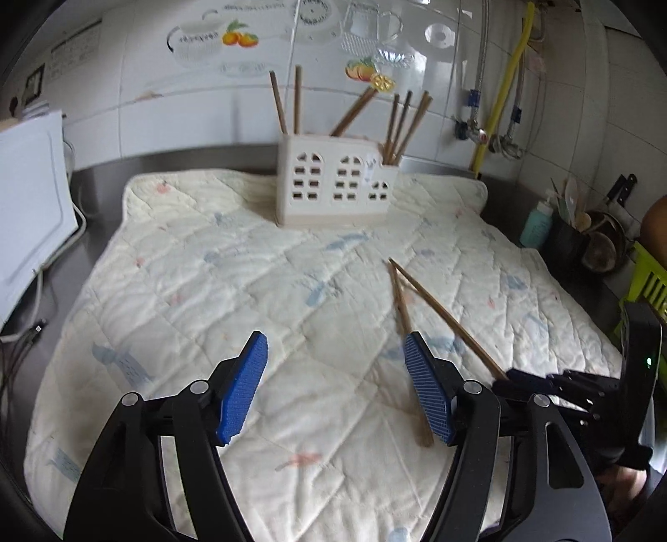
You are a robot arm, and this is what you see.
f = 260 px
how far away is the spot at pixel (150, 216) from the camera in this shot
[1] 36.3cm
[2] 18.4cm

1

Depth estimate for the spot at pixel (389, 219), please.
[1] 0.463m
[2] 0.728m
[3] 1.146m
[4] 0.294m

1

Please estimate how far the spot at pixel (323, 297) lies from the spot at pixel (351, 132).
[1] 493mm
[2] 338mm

2

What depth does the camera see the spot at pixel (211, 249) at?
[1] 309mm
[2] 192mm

1

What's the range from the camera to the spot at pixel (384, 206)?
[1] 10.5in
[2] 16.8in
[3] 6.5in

2

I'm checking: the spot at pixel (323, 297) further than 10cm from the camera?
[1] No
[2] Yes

2

